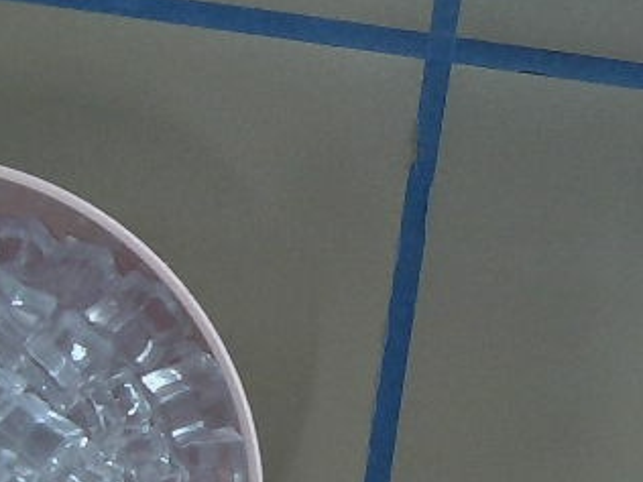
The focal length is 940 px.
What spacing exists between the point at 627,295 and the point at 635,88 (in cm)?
8.0

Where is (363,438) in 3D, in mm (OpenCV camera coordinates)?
(16, 76, 358)

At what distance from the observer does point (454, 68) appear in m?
0.37

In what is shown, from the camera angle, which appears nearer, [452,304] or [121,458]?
[121,458]

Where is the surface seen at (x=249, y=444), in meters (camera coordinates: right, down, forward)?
(-0.021, 0.059, 0.271)

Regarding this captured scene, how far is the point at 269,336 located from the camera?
365 millimetres

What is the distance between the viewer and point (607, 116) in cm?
36.0

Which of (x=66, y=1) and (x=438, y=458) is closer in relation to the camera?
(x=438, y=458)

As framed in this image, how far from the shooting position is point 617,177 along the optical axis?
35.7 cm

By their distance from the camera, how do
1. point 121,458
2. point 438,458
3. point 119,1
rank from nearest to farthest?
point 121,458
point 438,458
point 119,1

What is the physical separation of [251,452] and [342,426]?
0.305 feet

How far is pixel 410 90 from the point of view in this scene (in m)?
0.37

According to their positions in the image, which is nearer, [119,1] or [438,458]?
[438,458]

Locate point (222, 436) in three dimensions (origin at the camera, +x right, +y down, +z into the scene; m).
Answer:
(-0.032, 0.064, 0.308)

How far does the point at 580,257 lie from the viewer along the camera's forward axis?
0.36 metres

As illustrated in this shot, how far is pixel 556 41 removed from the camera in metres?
0.36

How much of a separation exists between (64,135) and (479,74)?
0.16 meters

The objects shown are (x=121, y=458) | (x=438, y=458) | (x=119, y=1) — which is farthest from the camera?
(x=119, y=1)

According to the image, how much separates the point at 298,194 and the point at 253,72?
50mm

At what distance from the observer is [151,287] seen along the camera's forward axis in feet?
1.03

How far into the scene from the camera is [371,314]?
36.2 cm

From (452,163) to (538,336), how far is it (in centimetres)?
7.4

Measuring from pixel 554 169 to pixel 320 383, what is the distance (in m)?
0.12
